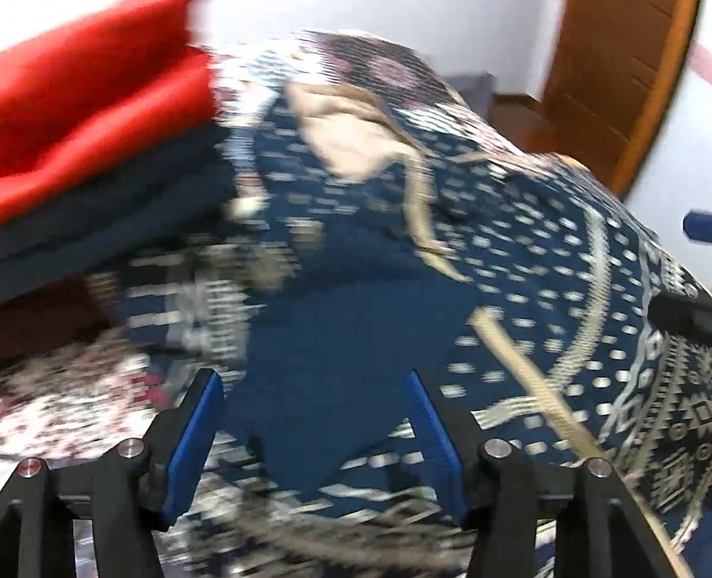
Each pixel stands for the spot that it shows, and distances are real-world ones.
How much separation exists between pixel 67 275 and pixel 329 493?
0.183 m

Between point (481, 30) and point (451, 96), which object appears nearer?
point (451, 96)

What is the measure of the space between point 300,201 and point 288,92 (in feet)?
0.517

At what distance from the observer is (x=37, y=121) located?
0.321 feet

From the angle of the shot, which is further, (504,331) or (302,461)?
(504,331)

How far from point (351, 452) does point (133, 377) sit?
15.3 centimetres

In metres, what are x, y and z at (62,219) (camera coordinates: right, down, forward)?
(-0.137, -0.033, 0.132)

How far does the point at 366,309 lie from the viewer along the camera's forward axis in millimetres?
257

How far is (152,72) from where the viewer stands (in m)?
0.128

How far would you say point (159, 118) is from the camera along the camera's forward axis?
0.435ft

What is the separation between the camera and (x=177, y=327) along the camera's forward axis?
0.195m

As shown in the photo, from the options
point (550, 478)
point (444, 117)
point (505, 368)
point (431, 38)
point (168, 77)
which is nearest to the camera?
point (550, 478)

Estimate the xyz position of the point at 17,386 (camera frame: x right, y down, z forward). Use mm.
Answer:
(-245, 74, 178)

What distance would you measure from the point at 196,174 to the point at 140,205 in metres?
0.035

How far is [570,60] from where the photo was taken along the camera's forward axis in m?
1.442

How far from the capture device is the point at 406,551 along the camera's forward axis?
0.460 feet

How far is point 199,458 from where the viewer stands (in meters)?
0.082

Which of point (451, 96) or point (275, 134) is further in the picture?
point (451, 96)

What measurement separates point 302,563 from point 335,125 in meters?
0.383

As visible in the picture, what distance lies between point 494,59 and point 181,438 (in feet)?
6.745

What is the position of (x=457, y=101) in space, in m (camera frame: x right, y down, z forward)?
(0.193, -0.339, 0.598)

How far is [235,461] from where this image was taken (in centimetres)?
17.4

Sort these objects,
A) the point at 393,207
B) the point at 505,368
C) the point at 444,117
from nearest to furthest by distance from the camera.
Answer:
the point at 505,368, the point at 393,207, the point at 444,117
